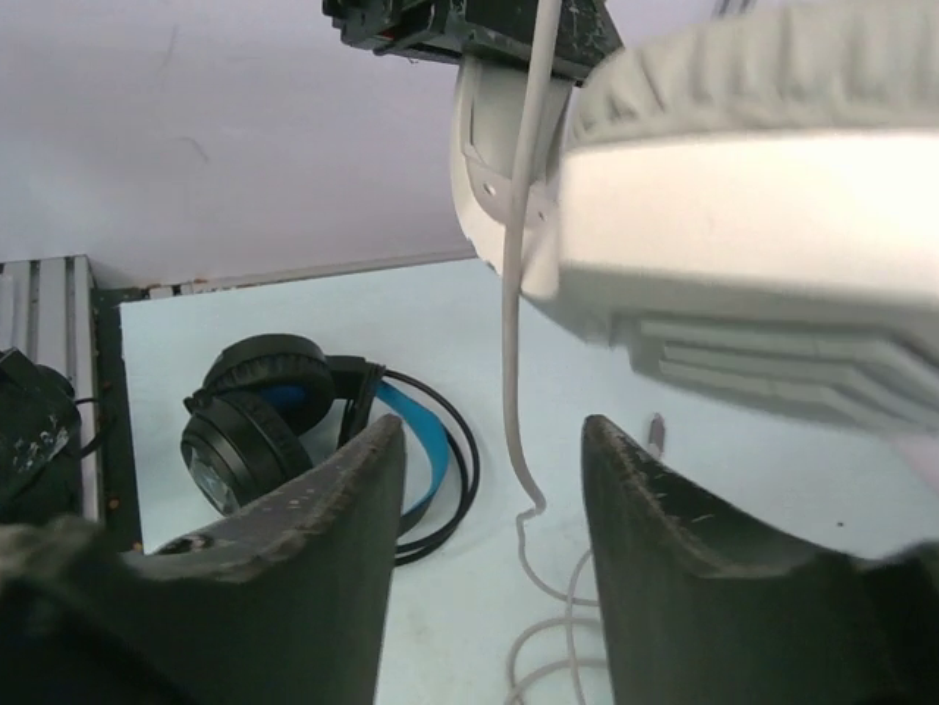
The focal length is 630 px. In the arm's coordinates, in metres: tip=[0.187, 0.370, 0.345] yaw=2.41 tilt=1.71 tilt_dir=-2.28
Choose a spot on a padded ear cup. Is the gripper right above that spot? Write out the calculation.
Padded ear cup: pixel (270, 366)
Spot straight below the gripper: (490, 429)
Offset right in the image: about -0.127 m
Offset up in the image: about 0.236 m
Image right, in the arm's axes = (cos(yaw), sin(yaw)) = (cos(2.41), sin(2.41)) = (-0.744, 0.668)
Image up, in the arm's axes = (-sin(yaw), cos(yaw)) = (-0.668, -0.744)
Move = offset right * image right + offset up * image up = -0.127 * (-0.744, 0.668) + 0.236 * (-0.668, -0.744) = (-0.063, -0.260) m
New position = tip + move = (0.187, 0.370) + (-0.063, -0.260) = (0.124, 0.110) m
Length of the move = sqrt((-0.063)^2 + (-0.260)^2) = 0.268 m
Lined up (within 0.02 m)? 0.268 >= 0.02, so no
